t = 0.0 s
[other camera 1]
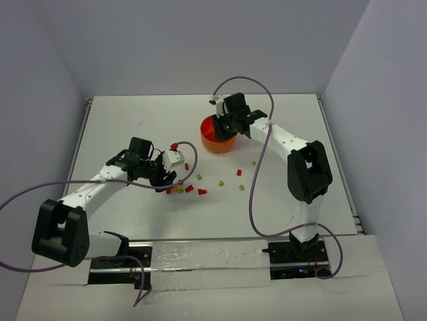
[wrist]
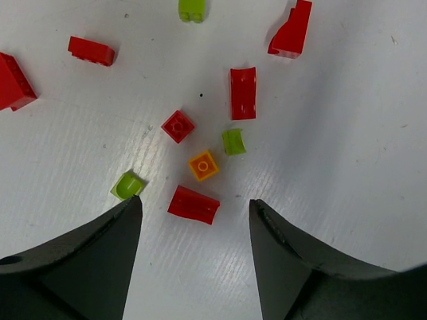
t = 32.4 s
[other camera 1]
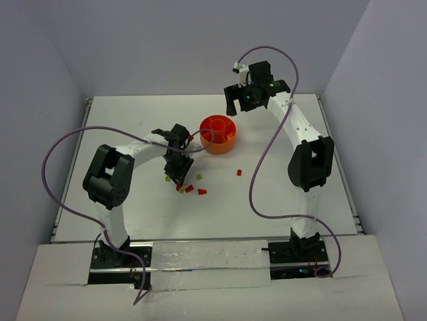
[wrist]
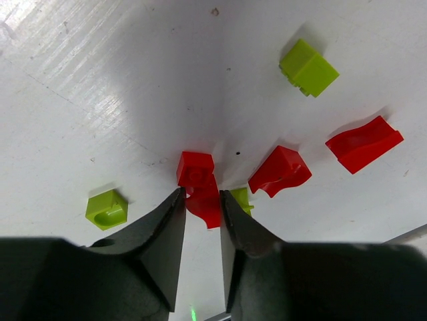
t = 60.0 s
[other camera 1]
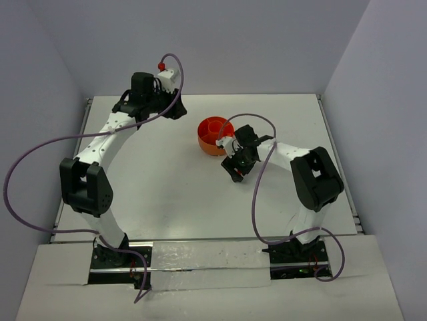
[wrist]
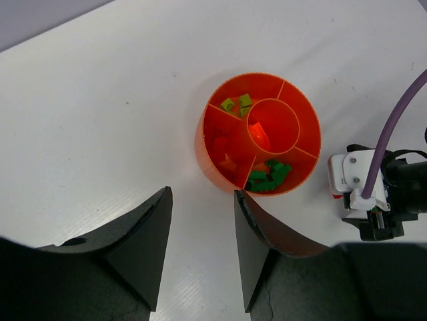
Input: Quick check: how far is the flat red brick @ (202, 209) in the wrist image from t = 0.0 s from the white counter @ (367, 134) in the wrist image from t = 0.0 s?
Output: 5.0 inches
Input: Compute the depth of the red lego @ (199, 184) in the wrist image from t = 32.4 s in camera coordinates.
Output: 5.5 inches
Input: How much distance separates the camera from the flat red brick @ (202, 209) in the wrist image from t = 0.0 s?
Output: 8.3 inches
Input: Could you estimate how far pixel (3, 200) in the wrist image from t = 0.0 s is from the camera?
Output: 8.5 inches
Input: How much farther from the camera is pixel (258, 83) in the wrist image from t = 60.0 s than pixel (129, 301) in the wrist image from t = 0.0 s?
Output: 4.3 inches
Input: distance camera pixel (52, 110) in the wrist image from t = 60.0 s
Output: 13.7 inches
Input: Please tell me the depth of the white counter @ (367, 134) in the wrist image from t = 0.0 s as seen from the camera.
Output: 8.6 inches
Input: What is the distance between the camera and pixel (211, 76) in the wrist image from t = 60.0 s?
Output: 16.0 inches
